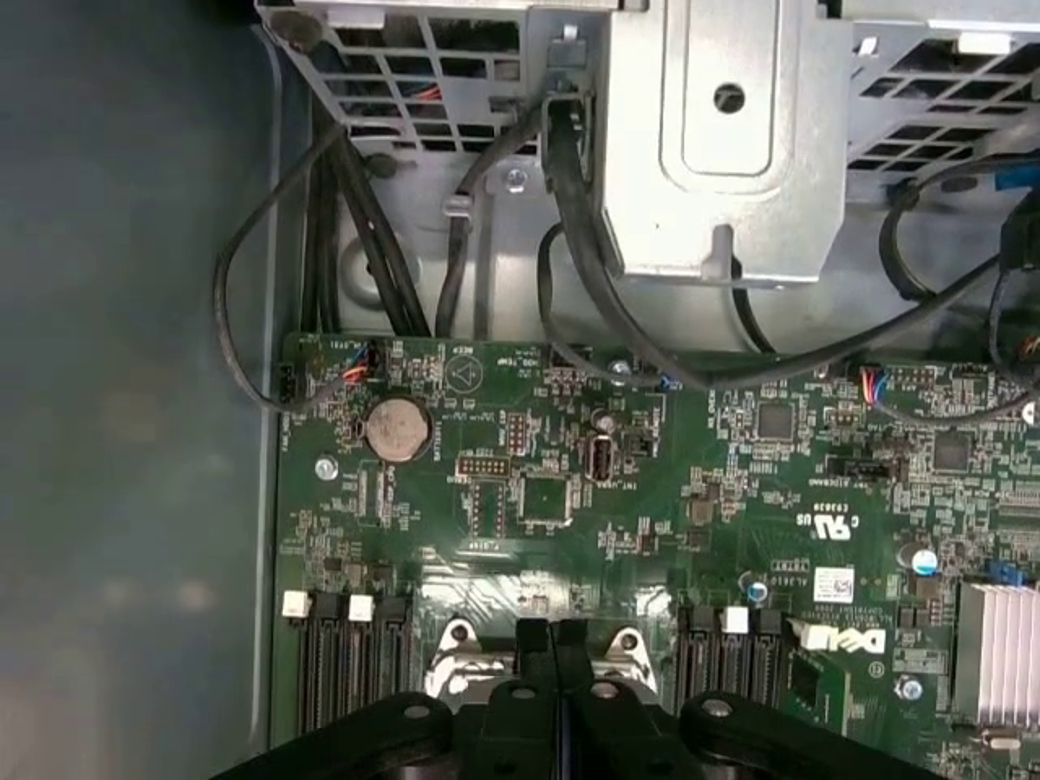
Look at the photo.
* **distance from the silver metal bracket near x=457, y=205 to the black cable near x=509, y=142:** 33 mm
